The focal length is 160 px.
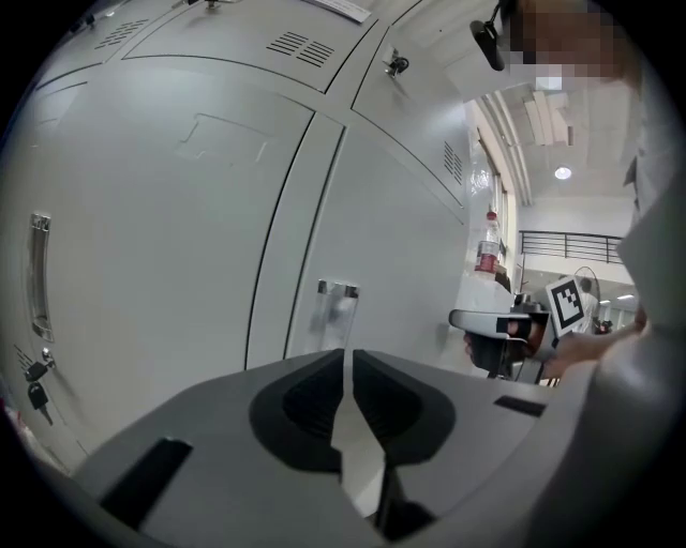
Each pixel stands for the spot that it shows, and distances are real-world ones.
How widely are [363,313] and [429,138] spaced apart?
0.273 meters

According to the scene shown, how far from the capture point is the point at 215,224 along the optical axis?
0.294 feet

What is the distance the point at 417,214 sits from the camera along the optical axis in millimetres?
185

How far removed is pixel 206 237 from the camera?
88 mm

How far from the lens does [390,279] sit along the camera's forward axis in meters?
0.174

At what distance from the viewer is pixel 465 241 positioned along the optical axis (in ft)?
0.875

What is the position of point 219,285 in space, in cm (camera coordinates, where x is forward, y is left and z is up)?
(9.5, 8.6, -0.8)

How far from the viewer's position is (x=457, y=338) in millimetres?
278

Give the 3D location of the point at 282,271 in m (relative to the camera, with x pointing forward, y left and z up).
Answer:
(0.117, 0.047, 0.001)

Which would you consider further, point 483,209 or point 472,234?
point 483,209

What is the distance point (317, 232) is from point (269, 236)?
0.124 ft

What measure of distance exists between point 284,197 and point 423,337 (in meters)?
0.258

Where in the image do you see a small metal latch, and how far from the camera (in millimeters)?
[336,305], 143 millimeters

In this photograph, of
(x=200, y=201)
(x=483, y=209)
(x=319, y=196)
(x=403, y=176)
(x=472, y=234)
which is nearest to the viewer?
(x=200, y=201)

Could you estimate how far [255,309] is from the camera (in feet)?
0.361

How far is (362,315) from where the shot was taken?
0.160 meters

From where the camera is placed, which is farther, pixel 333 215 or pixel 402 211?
pixel 402 211

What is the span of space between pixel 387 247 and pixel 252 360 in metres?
0.163

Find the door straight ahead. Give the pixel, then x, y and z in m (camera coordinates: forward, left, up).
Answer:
(387, 237), at (0.164, -0.045, 0.038)
